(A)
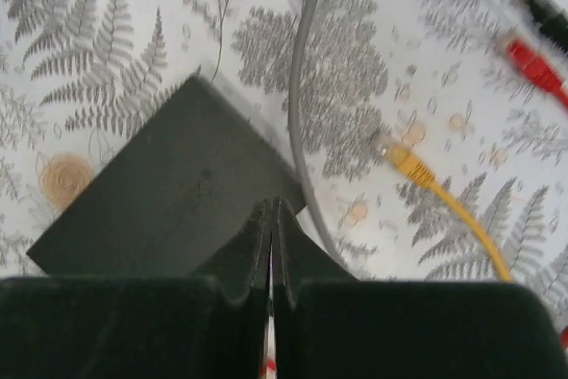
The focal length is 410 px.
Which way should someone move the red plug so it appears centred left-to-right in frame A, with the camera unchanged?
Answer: Left.
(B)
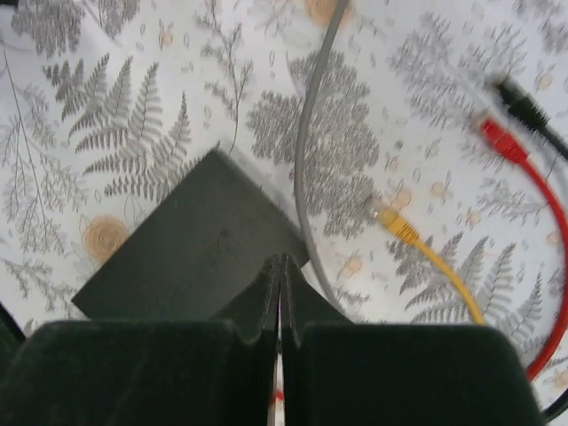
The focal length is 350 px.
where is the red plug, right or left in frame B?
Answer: Right.
